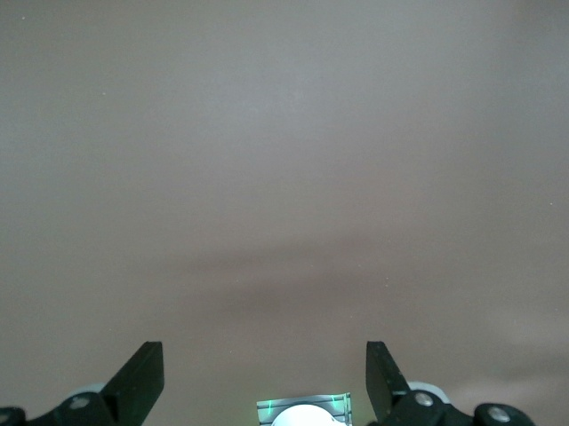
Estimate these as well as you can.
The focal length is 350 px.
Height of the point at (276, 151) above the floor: 0 inches.
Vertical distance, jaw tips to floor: 19 inches.
